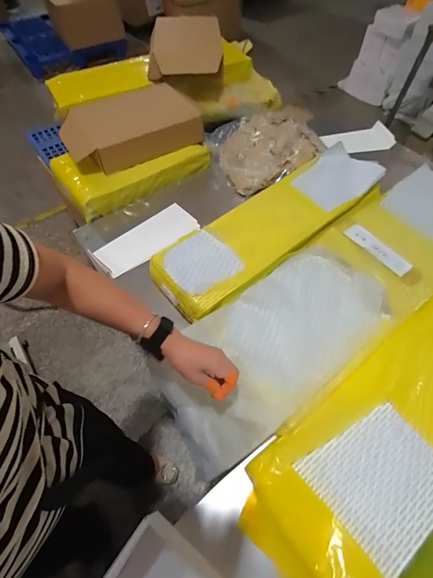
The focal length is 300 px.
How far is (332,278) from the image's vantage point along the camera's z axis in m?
0.731

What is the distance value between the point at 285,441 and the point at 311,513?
0.365 feet

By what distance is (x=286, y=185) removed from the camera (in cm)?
86.0

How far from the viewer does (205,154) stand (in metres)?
1.049

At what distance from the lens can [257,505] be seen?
0.514 meters

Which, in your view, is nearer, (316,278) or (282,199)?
(316,278)

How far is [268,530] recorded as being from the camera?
0.500 meters

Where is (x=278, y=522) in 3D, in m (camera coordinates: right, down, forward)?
(0.102, 0.383, 0.491)

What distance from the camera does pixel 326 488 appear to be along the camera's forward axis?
1.744ft

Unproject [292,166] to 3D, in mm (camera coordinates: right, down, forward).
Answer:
(257, -412, 1008)

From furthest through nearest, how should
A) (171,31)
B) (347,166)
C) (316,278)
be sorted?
(171,31) → (347,166) → (316,278)

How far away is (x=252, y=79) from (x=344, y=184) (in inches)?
30.90

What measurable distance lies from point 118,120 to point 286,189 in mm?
988

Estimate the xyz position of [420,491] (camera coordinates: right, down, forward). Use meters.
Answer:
(0.361, 0.358, 0.530)

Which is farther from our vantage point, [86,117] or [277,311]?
[86,117]

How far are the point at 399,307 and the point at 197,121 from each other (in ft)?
2.716

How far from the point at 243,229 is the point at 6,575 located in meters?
0.716

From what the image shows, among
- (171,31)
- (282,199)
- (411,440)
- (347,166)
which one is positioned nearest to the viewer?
(411,440)

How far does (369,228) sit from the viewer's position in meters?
0.829

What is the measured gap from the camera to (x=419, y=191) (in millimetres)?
950

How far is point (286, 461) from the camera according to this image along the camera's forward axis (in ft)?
1.710

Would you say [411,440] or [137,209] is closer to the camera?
[411,440]

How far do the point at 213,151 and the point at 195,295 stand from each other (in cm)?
60.8
